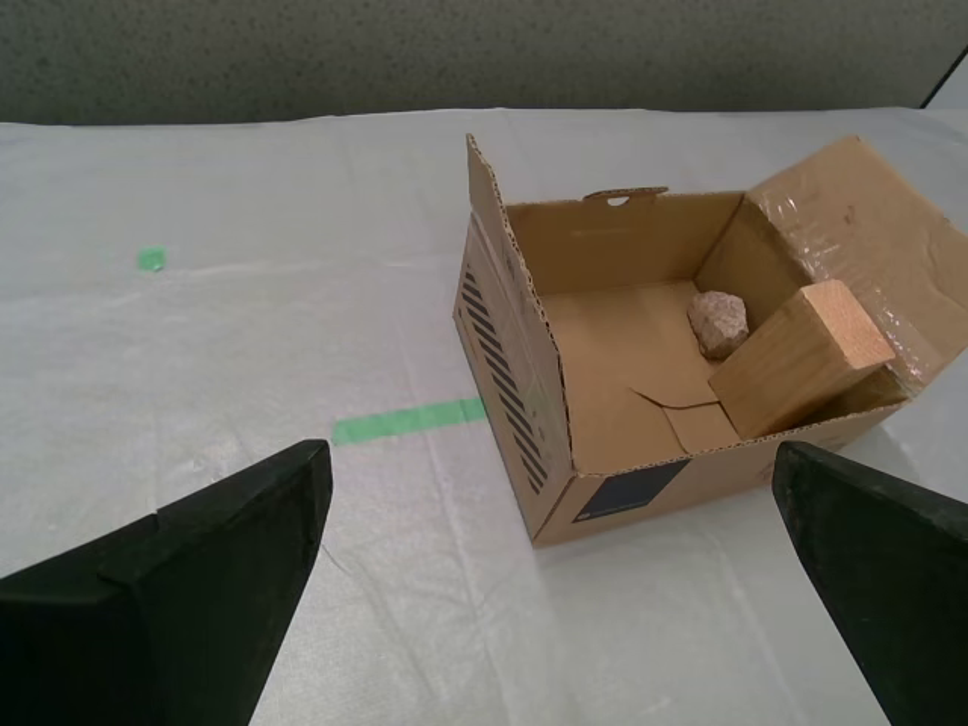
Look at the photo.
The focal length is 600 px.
Before the grasp: does the wooden block fit within a 3 centimeters grip aperture? No.
The wooden block and the rock: distance? About 8.5 centimeters.
How long would the wooden block be if I held it up to a ruler? About 11.2 centimeters.
